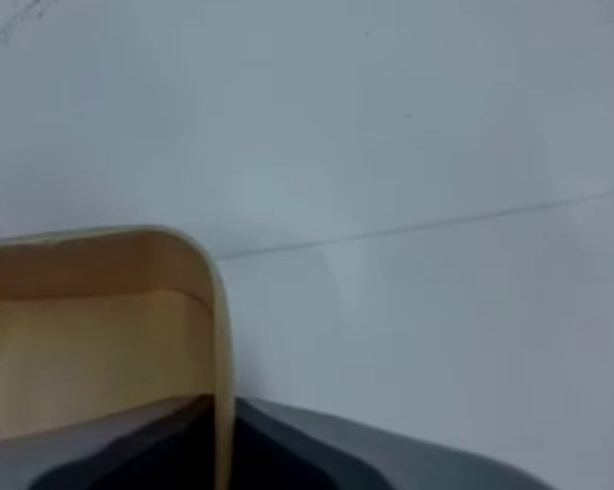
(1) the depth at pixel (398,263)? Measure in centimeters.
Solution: Depth: 16.3 centimeters.
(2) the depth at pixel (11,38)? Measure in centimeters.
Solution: Depth: 7.1 centimeters.
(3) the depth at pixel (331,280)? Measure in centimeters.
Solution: Depth: 15.8 centimeters.
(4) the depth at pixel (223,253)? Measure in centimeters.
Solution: Depth: 16.6 centimeters.
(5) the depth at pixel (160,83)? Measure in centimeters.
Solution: Depth: 10.1 centimeters.
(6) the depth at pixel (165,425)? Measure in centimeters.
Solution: Depth: 8.0 centimeters.
